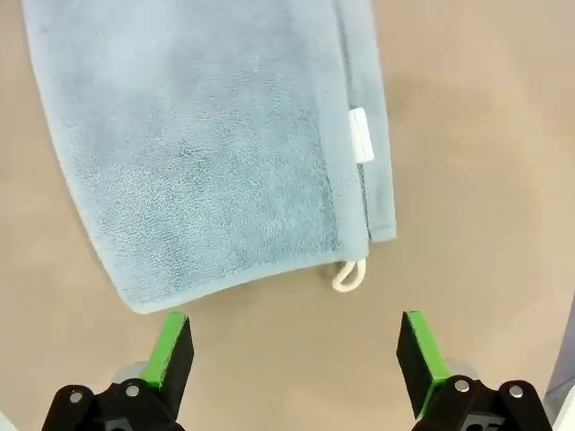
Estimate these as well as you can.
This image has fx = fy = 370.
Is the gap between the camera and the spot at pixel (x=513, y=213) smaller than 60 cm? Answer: Yes
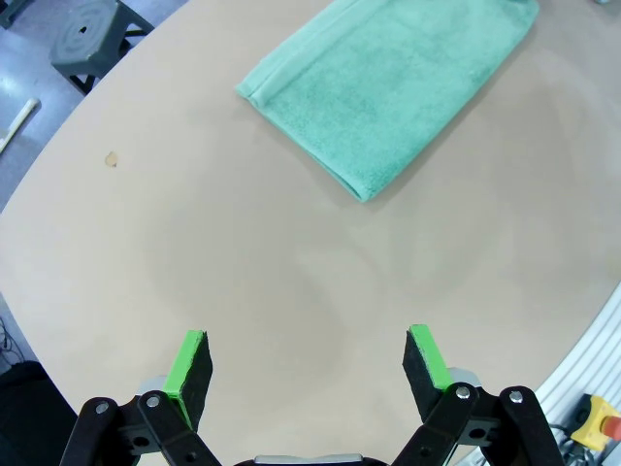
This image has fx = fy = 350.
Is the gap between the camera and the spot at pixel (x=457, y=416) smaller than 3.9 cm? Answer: No
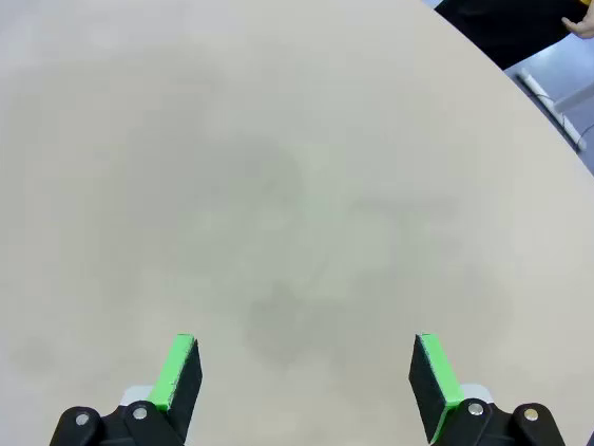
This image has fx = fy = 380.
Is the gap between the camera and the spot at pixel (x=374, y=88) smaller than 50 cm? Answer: Yes
